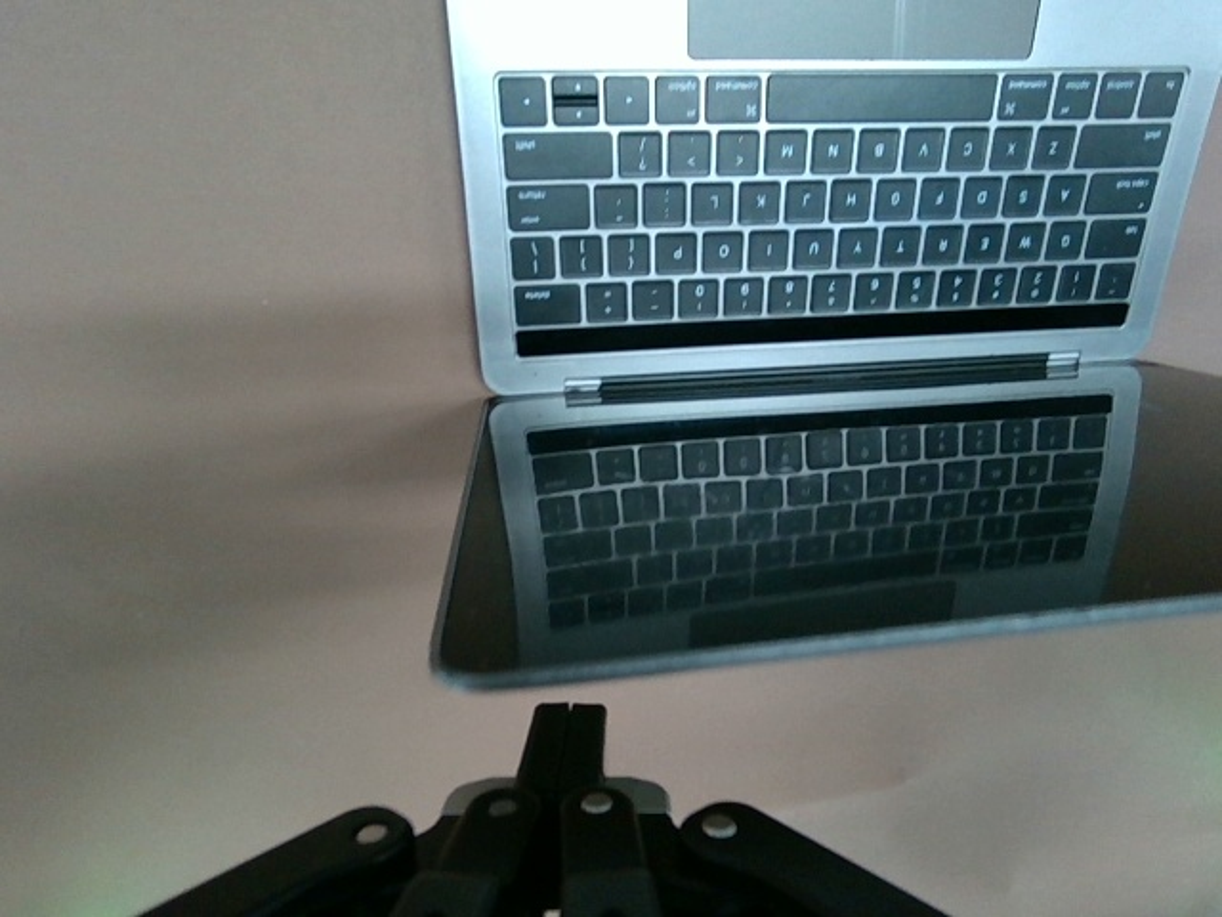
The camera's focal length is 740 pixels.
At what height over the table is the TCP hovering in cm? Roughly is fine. 18 cm
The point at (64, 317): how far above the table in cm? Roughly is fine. 0 cm
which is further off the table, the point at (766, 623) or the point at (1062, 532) the point at (766, 623)
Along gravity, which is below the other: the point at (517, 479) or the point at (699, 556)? the point at (517, 479)
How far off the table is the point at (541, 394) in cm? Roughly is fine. 0 cm
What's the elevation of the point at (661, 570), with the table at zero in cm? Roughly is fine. 14 cm
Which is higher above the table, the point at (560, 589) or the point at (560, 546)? the point at (560, 589)
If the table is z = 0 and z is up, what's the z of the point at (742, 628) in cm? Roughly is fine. 17 cm
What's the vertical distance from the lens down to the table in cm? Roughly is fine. 30 cm
